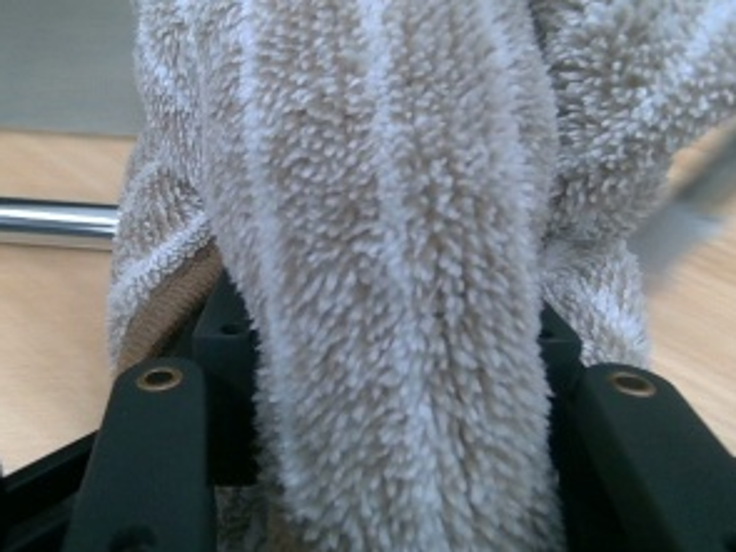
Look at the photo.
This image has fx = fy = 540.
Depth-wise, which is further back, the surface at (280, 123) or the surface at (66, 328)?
the surface at (66, 328)
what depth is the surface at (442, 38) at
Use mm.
around 70 millimeters
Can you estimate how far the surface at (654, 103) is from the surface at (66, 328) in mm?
around 110 millimeters
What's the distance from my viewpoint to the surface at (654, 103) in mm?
around 78 millimeters
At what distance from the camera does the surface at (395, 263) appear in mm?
around 65 millimeters
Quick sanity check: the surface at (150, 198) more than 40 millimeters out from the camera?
yes
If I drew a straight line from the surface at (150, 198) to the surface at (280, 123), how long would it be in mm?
around 33 millimeters
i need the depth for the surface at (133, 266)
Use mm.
around 88 millimeters
